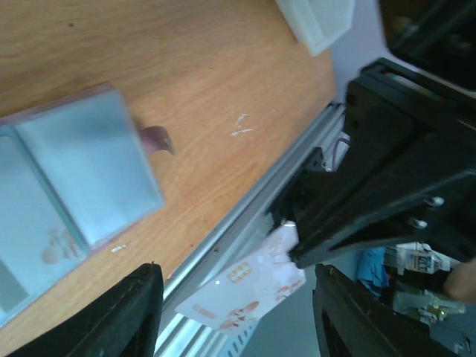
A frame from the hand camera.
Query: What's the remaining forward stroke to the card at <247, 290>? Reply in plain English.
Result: The approach depth from the fingertips to the card at <247, 290> is about 2.6 centimeters.
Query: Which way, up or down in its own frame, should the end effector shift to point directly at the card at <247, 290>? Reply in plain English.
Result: To aim directly at the card at <247, 290>, the end effector must shift, in its own frame, down.
